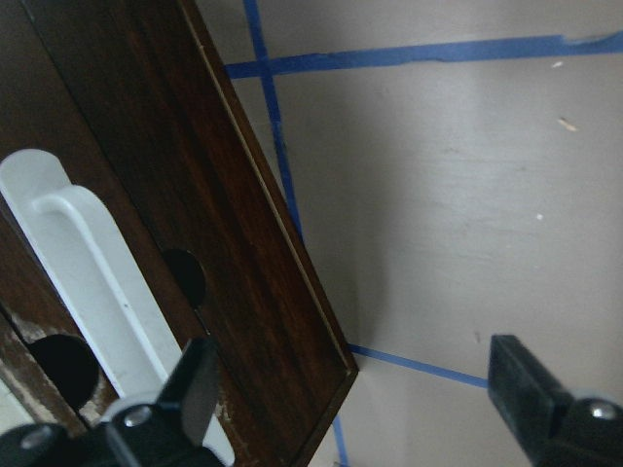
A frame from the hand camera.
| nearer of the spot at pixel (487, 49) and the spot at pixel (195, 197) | the spot at pixel (487, 49) |
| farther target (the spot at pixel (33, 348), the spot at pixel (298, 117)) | the spot at pixel (298, 117) |
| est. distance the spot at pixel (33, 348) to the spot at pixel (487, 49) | 25.7 centimetres |
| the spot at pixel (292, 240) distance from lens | 34.5 centimetres |
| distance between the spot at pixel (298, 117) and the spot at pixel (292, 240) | 9.3 centimetres |
